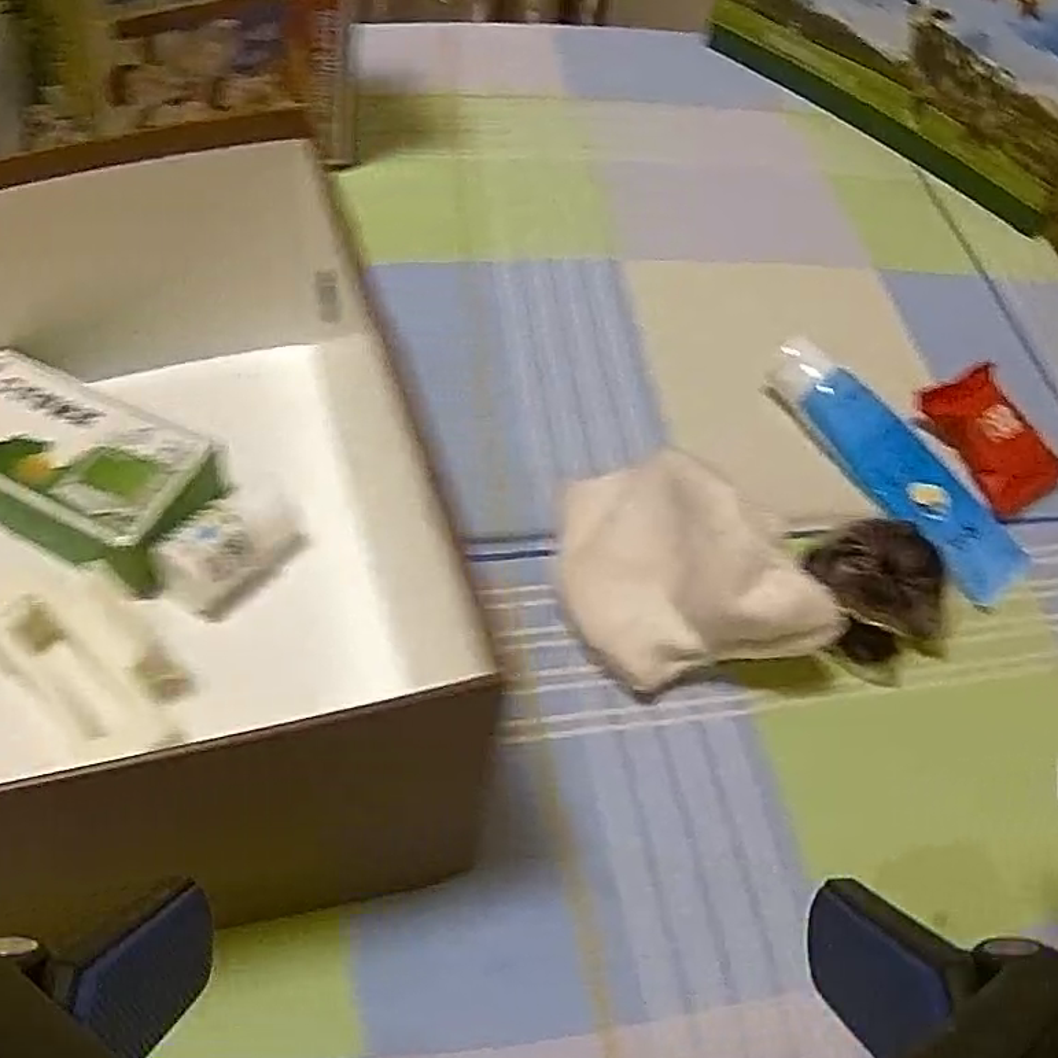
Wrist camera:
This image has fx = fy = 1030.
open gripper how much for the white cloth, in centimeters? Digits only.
7.9
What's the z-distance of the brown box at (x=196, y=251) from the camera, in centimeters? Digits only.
36.7
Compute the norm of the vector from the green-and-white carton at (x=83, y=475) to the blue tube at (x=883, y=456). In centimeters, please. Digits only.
32.0
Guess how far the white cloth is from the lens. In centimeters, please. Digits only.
34.0
